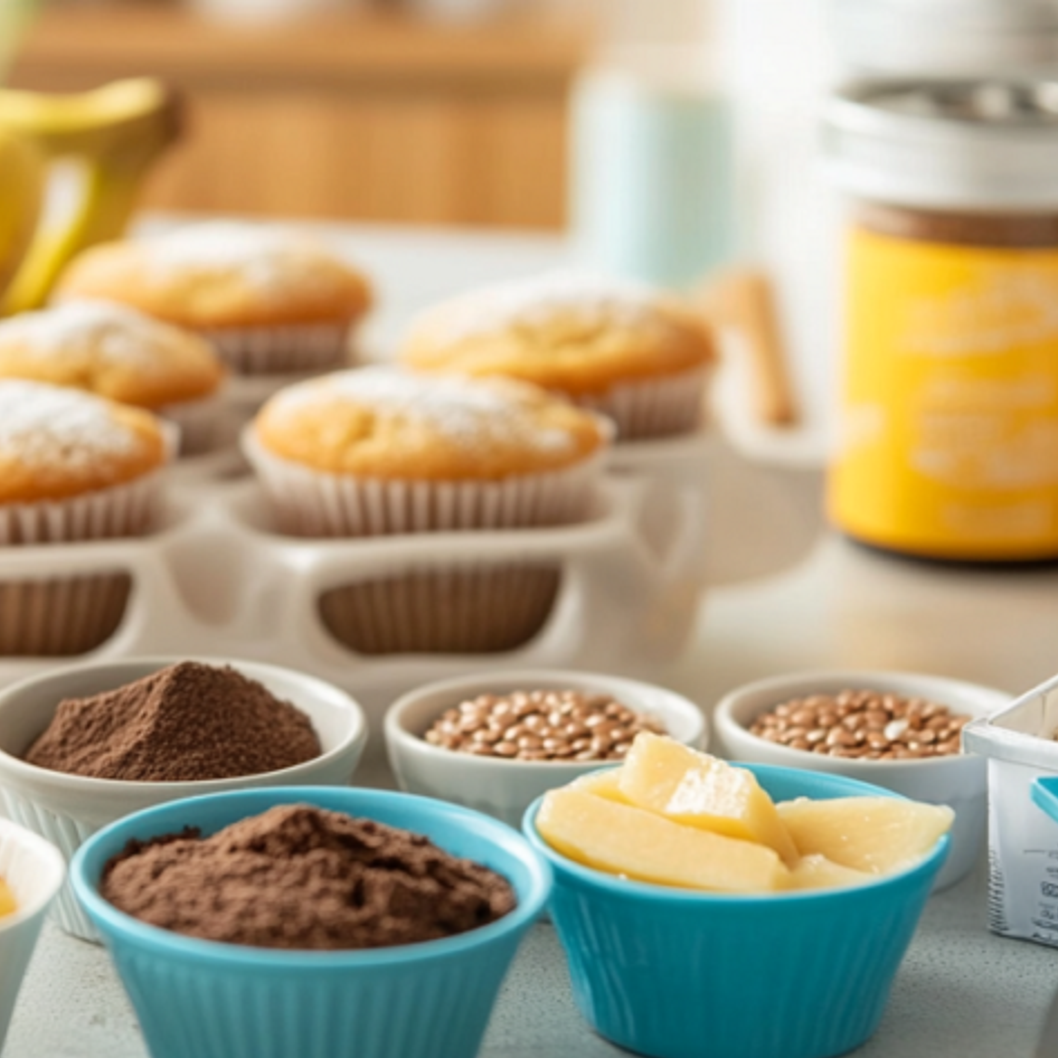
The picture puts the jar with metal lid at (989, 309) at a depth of 31.2 inches.
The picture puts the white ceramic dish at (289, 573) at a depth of 29.1 inches.
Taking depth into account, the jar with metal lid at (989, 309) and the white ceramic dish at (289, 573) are 7.0 inches apart.
